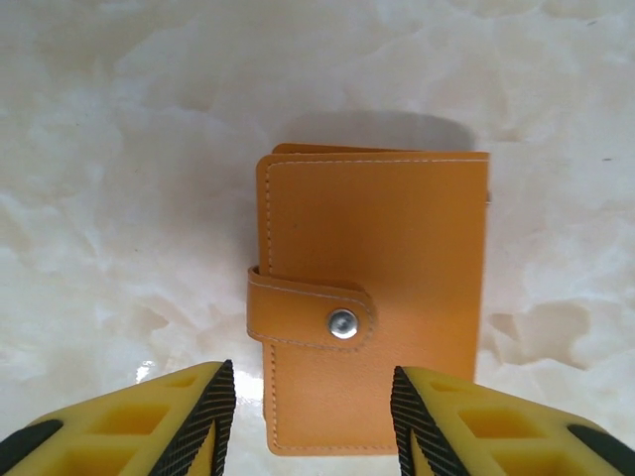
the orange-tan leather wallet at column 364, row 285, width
0.076 meters.
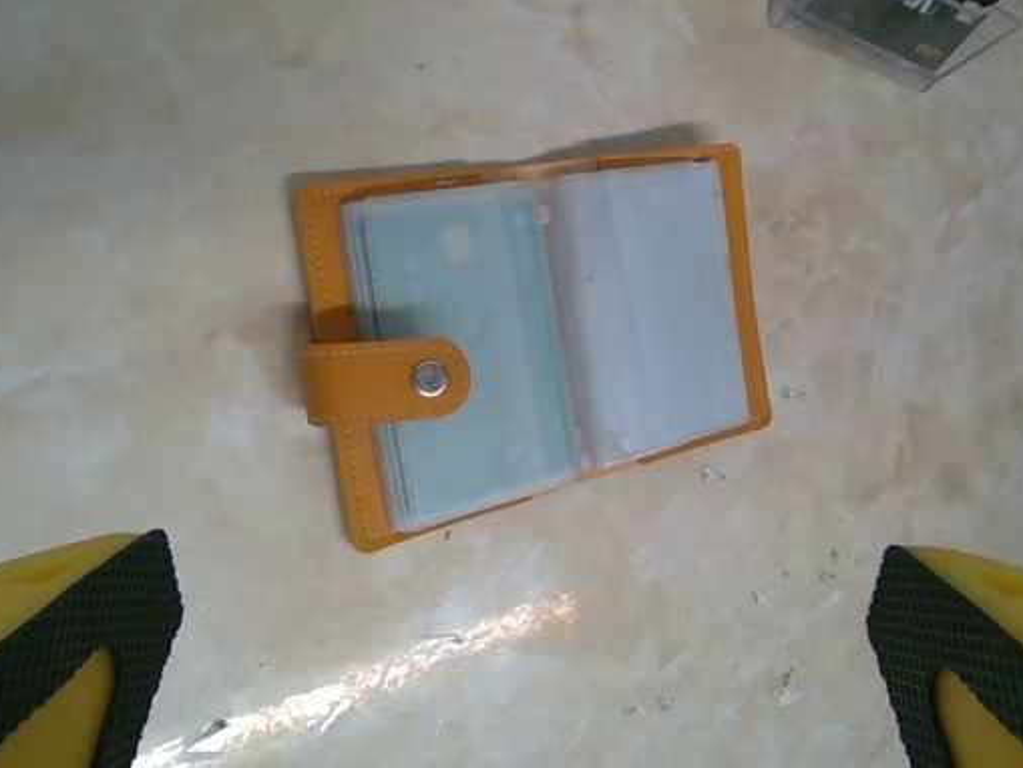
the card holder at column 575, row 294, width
0.101 meters.
